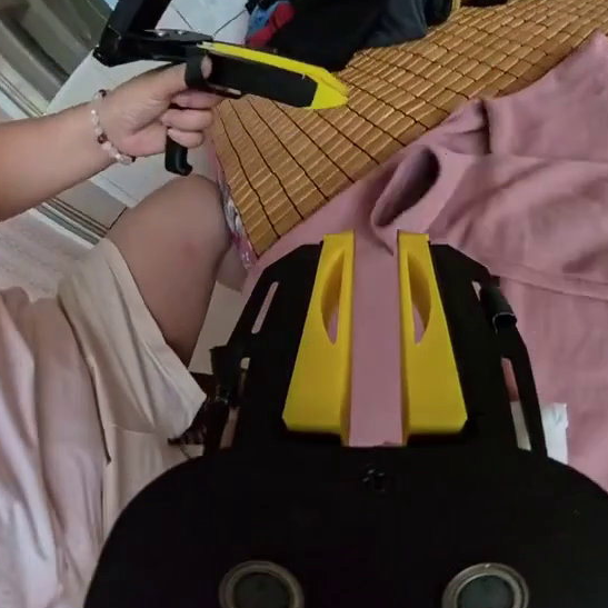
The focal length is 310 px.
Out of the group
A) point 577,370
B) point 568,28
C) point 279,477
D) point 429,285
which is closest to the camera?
point 279,477

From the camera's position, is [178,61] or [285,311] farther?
[178,61]

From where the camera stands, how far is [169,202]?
48.5 cm

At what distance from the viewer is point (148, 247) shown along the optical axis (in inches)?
17.06

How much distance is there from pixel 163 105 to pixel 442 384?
0.252m

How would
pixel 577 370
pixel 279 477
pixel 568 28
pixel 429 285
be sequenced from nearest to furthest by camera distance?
pixel 279 477 → pixel 429 285 → pixel 577 370 → pixel 568 28

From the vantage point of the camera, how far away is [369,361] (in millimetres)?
257

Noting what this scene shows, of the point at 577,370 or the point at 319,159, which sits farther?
the point at 319,159

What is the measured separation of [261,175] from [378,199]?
0.781 ft

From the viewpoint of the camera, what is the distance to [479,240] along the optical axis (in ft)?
0.733

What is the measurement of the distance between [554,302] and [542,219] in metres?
0.072

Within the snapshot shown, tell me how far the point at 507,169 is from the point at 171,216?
1.555 feet

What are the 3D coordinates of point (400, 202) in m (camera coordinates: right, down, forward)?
(0.092, -0.097, 0.278)

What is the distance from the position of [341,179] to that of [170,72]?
0.768 ft

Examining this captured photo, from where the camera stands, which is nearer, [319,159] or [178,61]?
[178,61]

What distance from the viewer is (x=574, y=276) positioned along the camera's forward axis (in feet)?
0.564

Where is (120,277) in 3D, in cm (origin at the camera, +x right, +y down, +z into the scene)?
(-24.6, -2.4, 38.7)

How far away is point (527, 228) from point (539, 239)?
0.047ft

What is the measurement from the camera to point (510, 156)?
0.220 meters

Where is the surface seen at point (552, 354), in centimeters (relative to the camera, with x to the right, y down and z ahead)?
(16.9, 4.5, 17.2)

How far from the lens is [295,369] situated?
0.076 meters

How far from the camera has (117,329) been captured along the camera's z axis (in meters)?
0.344

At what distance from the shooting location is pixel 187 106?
201 mm
